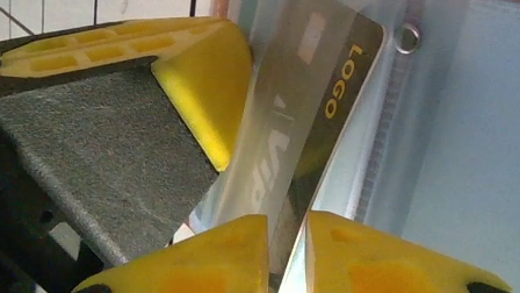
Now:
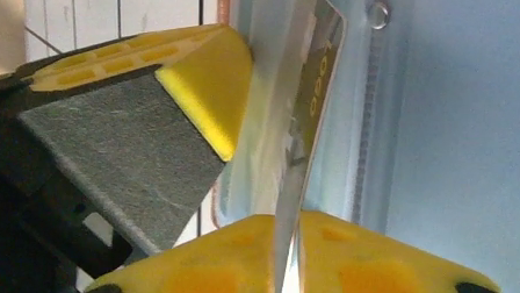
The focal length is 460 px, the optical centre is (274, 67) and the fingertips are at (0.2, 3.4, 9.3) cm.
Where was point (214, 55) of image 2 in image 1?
[214, 51]
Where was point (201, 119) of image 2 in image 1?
[197, 122]
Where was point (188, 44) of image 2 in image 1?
[186, 37]
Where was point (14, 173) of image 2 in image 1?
out of view
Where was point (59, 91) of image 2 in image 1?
[34, 78]
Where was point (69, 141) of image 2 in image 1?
[42, 138]
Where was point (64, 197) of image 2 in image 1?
[29, 203]
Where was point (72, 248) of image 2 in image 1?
[33, 263]
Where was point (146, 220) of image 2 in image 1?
[124, 234]
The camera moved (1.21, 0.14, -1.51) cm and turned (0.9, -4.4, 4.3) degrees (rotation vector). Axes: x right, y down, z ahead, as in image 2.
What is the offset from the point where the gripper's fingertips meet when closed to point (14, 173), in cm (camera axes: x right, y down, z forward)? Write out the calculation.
In image 1: out of view, so can't triangulate
Depth by eye: about 11.3 cm
Right of the camera = (x - centre x) * depth / focal length = (14 - 274) * 11.3 / 460 = -6.4 cm
Down from the camera = (y - centre y) * depth / focal length = (173 - 67) * 11.3 / 460 = 2.6 cm
Offset = (right, down, depth) - fingertips = (-6.4, 2.6, 11.3) - (0.2, 3.4, 9.3) = (-6.6, -0.8, 2.0) cm
Is that point where the fingertips would close? no
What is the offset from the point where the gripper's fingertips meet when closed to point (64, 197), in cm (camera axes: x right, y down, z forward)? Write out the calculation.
In image 1: (29, 203)
Lens distortion: small
Without the rotation = (29, 203) rotated by (-0.9, 4.4, -4.3) degrees = (82, 222)
Shift in y = 222 - 197 = 25 px
Pixels from centre = 222 - 67 = 155 px
Depth = (focal length * move down - pixels from centre * move ahead) / shift = (460 * 0.14 - 155 * (-1.51)) / 25 = (64.4 - (-234.05)) / 25 = 298.45 / 25 = 11.9 cm
Right of the camera = (x - centre x) * depth / focal length = (64 - 274) * 11.9 / 460 = -5.4 cm
Down from the camera = (y - centre y) * depth / focal length = (197 - 67) * 11.9 / 460 = 3.4 cm
Offset = (right, down, depth) - fingertips = (-5.4, 3.4, 11.9) - (0.2, 3.4, 9.3) = (-5.6, 0.0, 2.6) cm
Is that point where the fingertips would close? no
